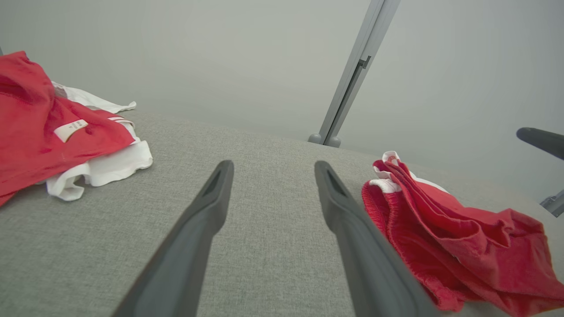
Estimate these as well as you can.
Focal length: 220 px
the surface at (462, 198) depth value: 36.4 cm
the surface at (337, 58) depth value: 57.4 cm
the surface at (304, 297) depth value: 17.6 cm
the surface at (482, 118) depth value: 66.3 cm
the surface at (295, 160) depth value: 33.9 cm
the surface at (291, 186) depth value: 28.2 cm
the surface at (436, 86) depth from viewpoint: 61.4 cm
